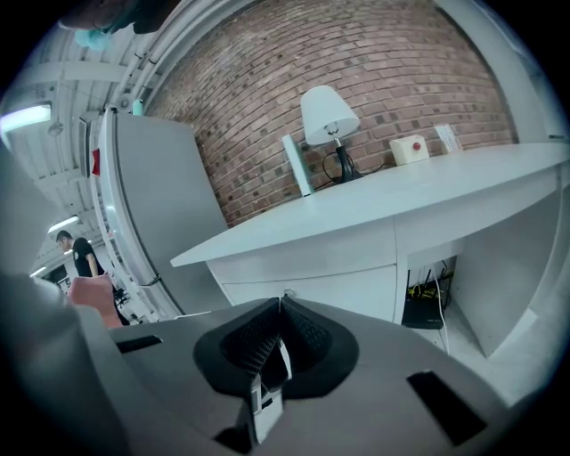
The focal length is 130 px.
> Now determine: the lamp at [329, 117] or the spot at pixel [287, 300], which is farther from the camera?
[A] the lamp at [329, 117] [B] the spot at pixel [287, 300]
A
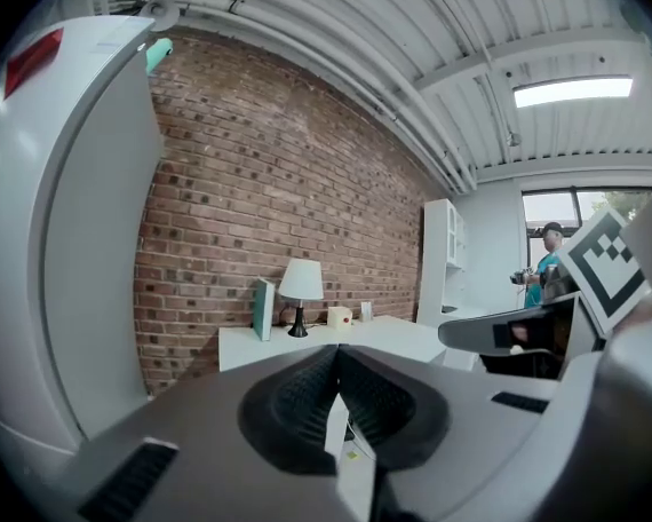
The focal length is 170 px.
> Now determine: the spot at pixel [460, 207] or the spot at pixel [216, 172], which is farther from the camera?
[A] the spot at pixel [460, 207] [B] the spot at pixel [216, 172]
A
